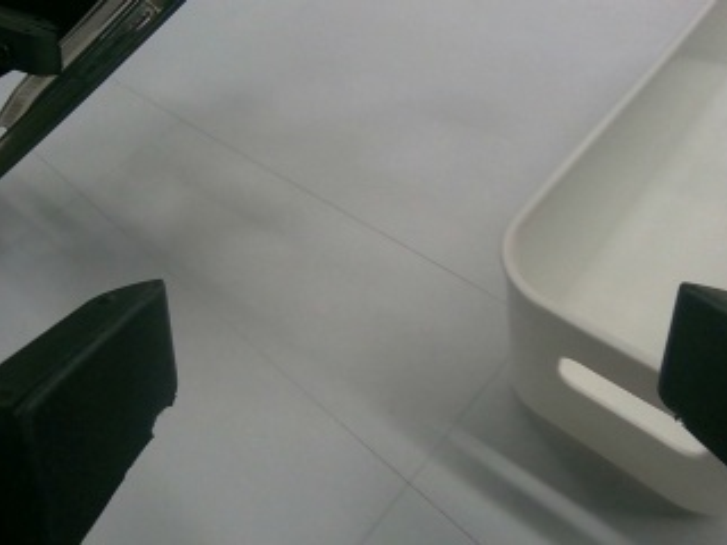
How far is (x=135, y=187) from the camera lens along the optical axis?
350 mm

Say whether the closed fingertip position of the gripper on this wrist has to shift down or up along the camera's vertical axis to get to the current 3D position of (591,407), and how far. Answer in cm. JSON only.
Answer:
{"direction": "down", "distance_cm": 3.4}

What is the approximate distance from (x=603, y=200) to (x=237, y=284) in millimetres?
190

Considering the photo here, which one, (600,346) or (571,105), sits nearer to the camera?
(600,346)

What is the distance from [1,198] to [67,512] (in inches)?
15.98

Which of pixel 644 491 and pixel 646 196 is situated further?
pixel 646 196

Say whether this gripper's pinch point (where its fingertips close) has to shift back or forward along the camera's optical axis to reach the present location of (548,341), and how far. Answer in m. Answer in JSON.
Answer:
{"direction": "forward", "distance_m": 0.026}

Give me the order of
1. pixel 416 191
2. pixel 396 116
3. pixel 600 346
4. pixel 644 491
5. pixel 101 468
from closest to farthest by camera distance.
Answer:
pixel 101 468 → pixel 600 346 → pixel 644 491 → pixel 416 191 → pixel 396 116

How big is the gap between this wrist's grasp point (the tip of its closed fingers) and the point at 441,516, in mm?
115

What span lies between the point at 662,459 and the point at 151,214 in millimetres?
311

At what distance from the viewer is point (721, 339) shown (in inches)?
3.09

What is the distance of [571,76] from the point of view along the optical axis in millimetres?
323

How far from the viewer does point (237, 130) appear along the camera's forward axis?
36.4 centimetres

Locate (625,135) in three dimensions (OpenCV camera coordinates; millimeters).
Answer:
(99, -52, 185)

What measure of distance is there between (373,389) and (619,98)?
0.235 meters

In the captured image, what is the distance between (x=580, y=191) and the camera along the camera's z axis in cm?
17.3

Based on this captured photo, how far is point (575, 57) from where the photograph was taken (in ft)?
1.094

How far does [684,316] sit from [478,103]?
0.269 metres

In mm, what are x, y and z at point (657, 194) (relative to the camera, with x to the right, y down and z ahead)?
(151, -40, 250)

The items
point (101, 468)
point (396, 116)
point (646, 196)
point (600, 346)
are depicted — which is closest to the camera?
point (101, 468)

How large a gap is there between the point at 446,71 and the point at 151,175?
0.225 metres

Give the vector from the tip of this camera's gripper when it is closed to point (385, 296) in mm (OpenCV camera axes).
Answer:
(1, 4, 139)

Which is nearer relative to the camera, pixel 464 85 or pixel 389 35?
pixel 464 85

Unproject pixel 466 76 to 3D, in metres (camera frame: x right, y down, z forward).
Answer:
(0.073, -0.138, 0.346)

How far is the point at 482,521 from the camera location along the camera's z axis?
18.4 centimetres

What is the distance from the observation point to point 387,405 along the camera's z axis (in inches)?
8.57

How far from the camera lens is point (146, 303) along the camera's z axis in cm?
8.1
